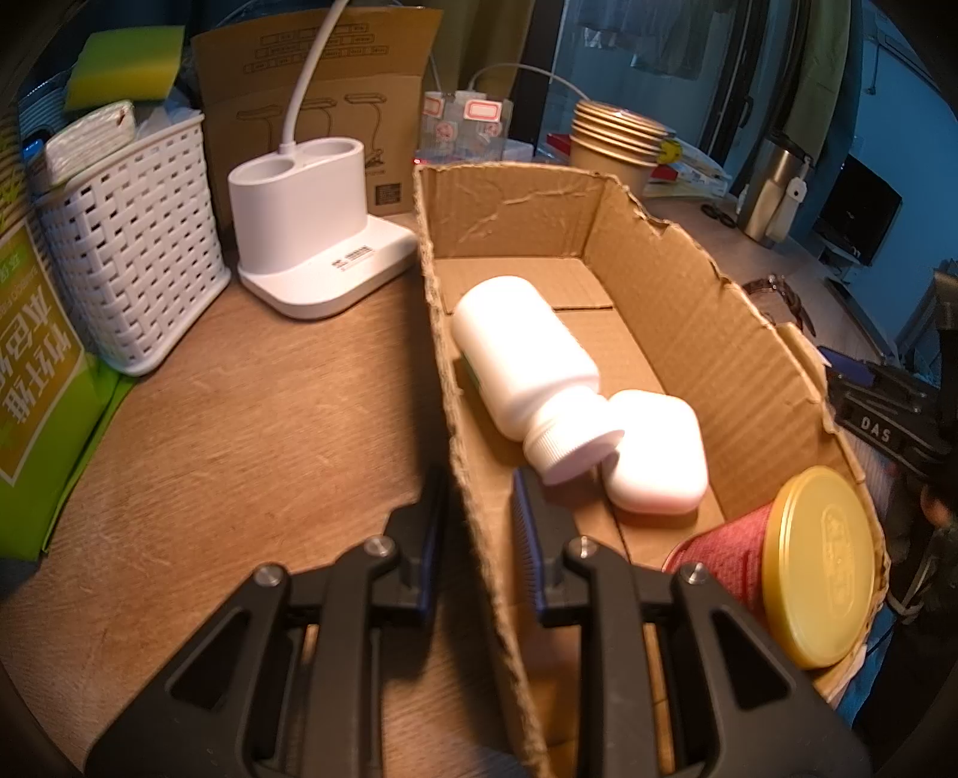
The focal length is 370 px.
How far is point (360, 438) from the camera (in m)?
0.140
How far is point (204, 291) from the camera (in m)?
0.168
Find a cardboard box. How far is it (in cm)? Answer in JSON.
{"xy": [660, 319], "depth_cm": 17.1}
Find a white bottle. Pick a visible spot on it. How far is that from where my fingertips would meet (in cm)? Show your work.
Where the fingertips would meet: pixel (474, 482), depth ≈ 13.1 cm
White bottle: pixel (537, 382), depth ≈ 11.6 cm
Forward = object depth - fingertip depth = 11.6 - 13.1 = -1.5 cm
Right of the fingertips ≈ 2.0 cm
Down from the fingertips ≈ -3.6 cm
Distance = √(forward² + right² + down²) = √((-1.5)² + 2.0² + (-3.6)²) = 4.4 cm
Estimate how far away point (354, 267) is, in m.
0.192
